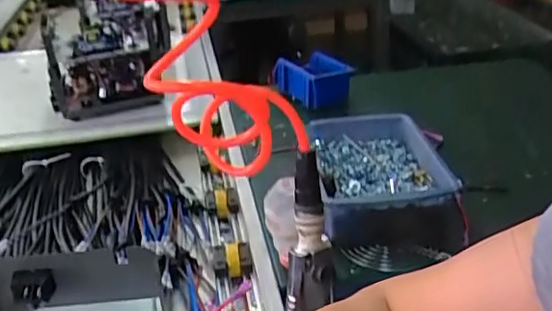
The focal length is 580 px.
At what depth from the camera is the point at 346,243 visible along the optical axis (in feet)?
2.458

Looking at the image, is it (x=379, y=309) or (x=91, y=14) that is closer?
(x=379, y=309)

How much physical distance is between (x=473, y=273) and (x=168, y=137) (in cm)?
82.0

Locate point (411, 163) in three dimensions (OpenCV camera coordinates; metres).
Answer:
(0.203, 0.012, 0.873)

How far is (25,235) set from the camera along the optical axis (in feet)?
2.894

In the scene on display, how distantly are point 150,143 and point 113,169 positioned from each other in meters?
0.084

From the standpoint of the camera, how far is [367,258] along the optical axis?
0.754m

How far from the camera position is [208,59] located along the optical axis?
2.240 meters

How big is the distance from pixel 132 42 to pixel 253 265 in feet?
1.741

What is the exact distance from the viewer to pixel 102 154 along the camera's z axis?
1.081 m

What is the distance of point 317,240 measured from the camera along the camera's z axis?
52.2 centimetres

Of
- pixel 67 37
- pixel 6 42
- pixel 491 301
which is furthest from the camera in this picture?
pixel 6 42

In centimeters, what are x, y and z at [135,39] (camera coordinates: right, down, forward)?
(-26.5, -21.9, 110.0)

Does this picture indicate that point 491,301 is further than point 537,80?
No

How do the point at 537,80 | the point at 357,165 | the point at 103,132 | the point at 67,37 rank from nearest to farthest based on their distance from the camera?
1. the point at 357,165
2. the point at 67,37
3. the point at 103,132
4. the point at 537,80

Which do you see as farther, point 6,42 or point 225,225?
point 6,42

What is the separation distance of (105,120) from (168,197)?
0.281 metres

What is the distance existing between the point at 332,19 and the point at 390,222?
219.5 cm

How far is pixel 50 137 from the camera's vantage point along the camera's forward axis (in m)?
1.061

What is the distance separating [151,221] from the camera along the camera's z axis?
896mm

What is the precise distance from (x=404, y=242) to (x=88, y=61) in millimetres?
679

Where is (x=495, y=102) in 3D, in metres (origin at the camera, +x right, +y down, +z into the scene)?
(0.454, -0.109, 1.205)

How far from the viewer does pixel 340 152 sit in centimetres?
88.5
